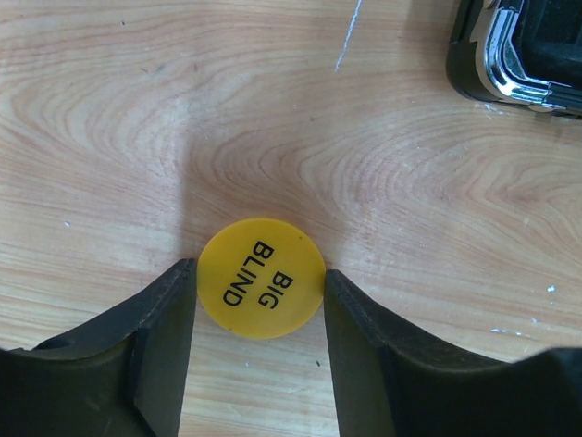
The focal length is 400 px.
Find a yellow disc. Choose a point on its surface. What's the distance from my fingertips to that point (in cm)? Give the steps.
Where the fingertips would meet: at (261, 276), depth: about 14.9 cm
Yellow disc: at (260, 268), depth: about 14.2 cm
Forward = object depth - fingertip depth = 14.2 - 14.9 = -0.7 cm
Right of the fingertips: about 0.0 cm
Down from the fingertips: about -0.3 cm
Total distance = sqrt(forward^2 + right^2 + down^2) = sqrt((-0.7)^2 + 0.0^2 + (-0.3)^2) = 0.8 cm
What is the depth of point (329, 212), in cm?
14.6
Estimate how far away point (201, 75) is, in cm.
13.3
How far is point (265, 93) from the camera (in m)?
0.134
